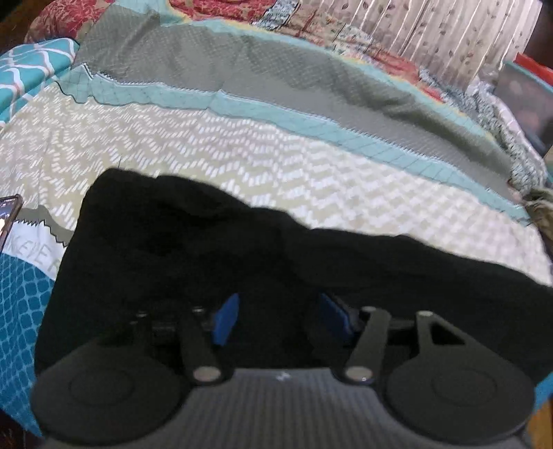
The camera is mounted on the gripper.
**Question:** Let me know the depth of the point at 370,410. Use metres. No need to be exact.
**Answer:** Roughly 0.04m.

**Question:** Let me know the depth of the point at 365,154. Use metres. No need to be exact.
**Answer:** Roughly 0.41m.

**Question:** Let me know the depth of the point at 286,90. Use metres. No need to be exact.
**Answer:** Roughly 0.48m.

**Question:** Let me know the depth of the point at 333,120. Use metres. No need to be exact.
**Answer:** Roughly 0.46m.

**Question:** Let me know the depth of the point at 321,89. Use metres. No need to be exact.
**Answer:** Roughly 0.51m.

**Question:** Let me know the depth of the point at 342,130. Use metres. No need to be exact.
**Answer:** Roughly 0.44m.

